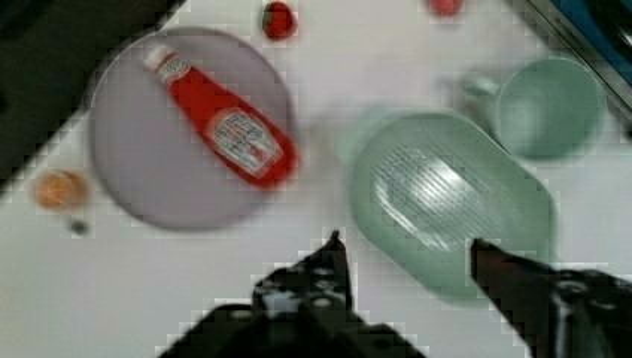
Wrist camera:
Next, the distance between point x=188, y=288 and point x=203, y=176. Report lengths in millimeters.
~142 millimetres

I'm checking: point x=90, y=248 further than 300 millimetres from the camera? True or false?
true

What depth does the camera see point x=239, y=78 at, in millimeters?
~570 millimetres

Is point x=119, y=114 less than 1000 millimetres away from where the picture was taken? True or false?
true

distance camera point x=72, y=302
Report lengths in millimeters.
~574 millimetres

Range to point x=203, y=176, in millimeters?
~562 millimetres

